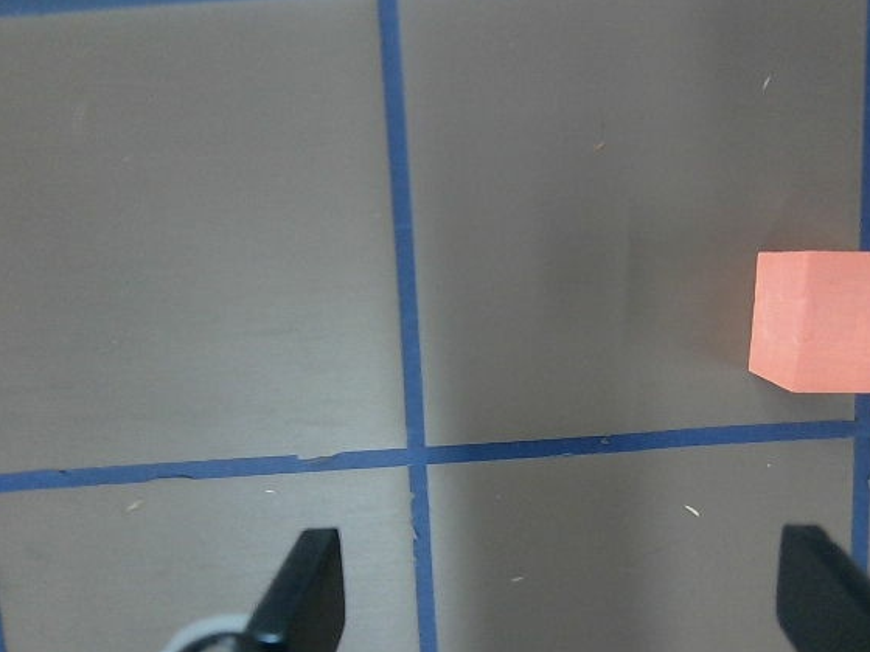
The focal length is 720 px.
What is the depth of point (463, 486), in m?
0.378
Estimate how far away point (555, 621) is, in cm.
38.7
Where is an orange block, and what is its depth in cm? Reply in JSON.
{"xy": [841, 317], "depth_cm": 31.3}
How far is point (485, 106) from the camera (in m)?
0.358
